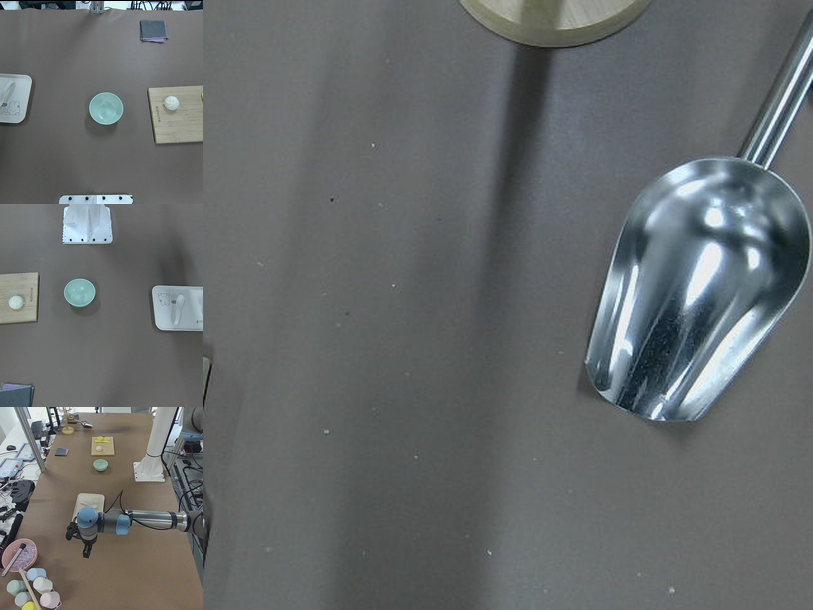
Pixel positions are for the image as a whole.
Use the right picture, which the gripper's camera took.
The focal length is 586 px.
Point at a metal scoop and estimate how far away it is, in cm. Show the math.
Pixel: (699, 288)
Edge pixels: (672, 170), (808, 263)
Apparent size = sqrt((808 - 672)^2 + (263 - 170)^2) = 165 px
True size: about 8.6 cm
Distance from the camera = focal length * true size / apparent size = 586 * 8.6 / 165 = 30.5 cm
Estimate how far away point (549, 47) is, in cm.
37.4
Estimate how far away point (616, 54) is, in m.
0.371
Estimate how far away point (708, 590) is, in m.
0.328
